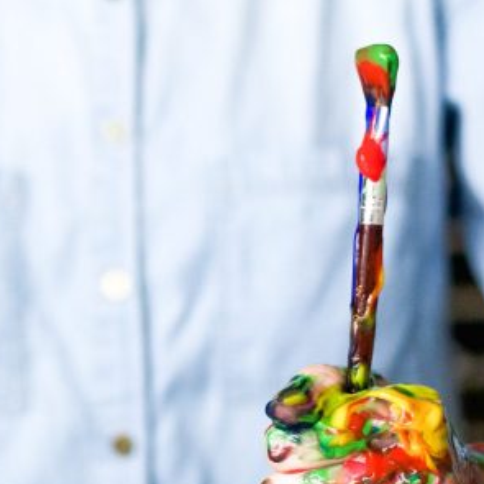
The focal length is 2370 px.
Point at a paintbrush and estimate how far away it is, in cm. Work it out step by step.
Pixel: (371, 209)
Edge pixels: (358, 389), (381, 45)
Apparent size = √((381 − 358)² + (389 − 45)²) = 345 px
Real size ≈ 12.9 cm
Distance from the camera = focal length × real size ÷ apparent size = 2370 × 12.9 ÷ 345 = 88.6 cm
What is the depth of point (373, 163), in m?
0.880
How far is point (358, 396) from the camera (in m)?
0.891
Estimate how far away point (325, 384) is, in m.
0.895
